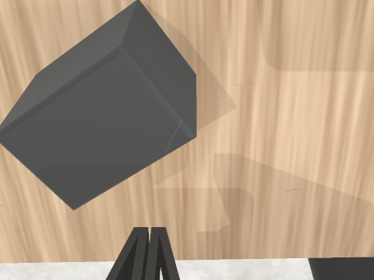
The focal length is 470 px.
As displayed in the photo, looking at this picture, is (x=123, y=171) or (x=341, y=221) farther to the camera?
(x=341, y=221)

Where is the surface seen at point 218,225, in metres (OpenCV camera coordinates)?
(0.013, 0.035, 0.195)

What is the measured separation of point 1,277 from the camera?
56.71 inches

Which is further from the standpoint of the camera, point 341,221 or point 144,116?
point 341,221

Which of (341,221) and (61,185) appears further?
(341,221)

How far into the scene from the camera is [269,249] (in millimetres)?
202

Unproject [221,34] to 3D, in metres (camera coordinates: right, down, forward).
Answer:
(0.011, -0.034, 0.152)

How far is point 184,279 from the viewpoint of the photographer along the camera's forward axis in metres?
1.44

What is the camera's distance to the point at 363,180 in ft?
0.59

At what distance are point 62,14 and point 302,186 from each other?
0.11m

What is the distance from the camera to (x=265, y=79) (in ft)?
0.52

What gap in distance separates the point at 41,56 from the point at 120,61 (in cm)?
5.7

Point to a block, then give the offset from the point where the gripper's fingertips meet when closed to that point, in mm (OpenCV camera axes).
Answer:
(104,109), offset (-12, -33, 3)

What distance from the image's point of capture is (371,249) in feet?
0.66

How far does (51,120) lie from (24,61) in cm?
4.8

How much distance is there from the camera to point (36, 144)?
0.406 feet

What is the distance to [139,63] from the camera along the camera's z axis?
0.12m
